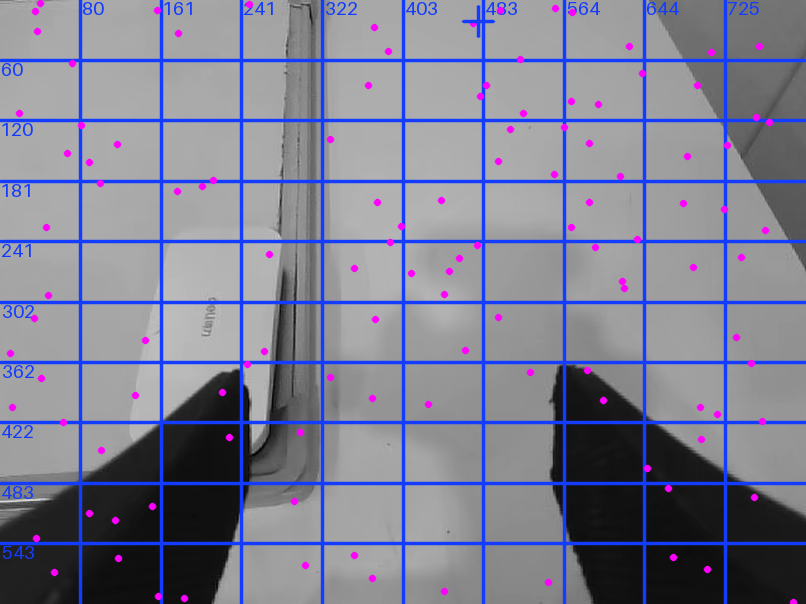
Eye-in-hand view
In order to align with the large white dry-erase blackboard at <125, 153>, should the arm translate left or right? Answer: left
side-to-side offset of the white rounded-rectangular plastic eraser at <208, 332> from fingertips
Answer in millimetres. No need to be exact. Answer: left 87 mm
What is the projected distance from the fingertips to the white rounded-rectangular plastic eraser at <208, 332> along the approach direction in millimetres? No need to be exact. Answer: 155 mm
